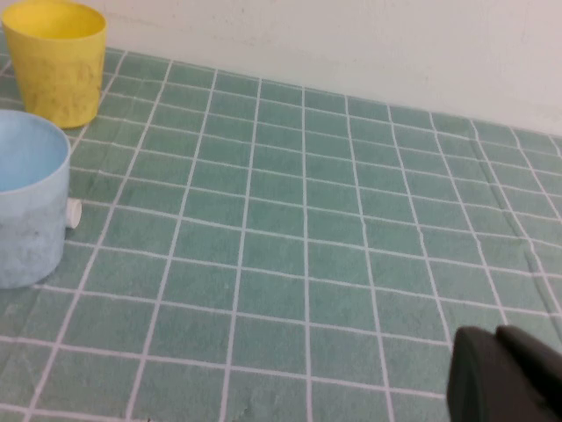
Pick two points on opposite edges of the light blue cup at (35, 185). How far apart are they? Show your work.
Physical span ≈ 10.2 cm
Edge pixels: (35, 115), (35, 282)
Span in pixels = 282 − 115 = 167 px
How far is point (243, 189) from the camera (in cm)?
45.2
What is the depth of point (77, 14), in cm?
45.8
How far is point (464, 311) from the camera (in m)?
0.395
